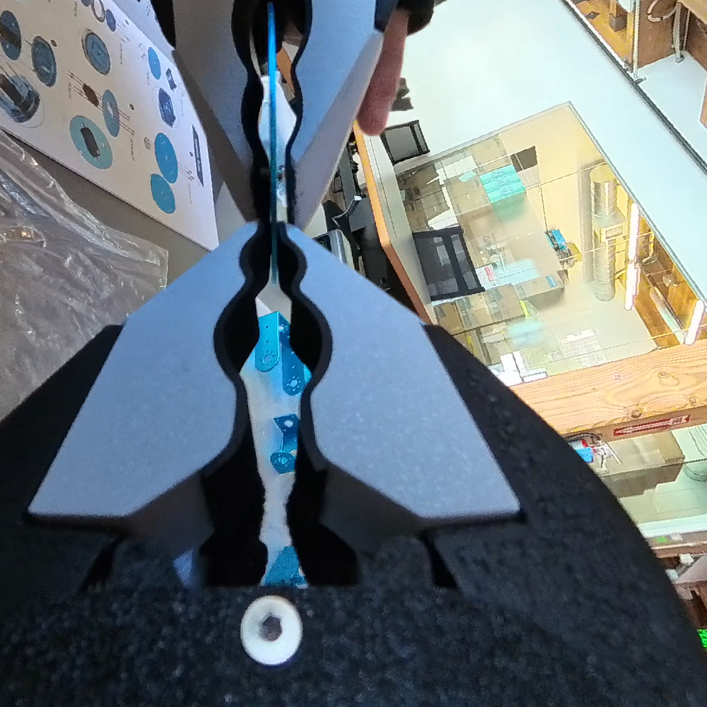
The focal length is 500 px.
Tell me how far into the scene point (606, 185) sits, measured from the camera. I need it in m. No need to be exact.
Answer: 4.8 meters
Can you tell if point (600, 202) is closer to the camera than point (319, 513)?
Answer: No
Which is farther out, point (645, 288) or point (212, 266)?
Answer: Point (645, 288)
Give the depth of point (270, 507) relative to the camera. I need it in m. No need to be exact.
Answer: 0.4 meters
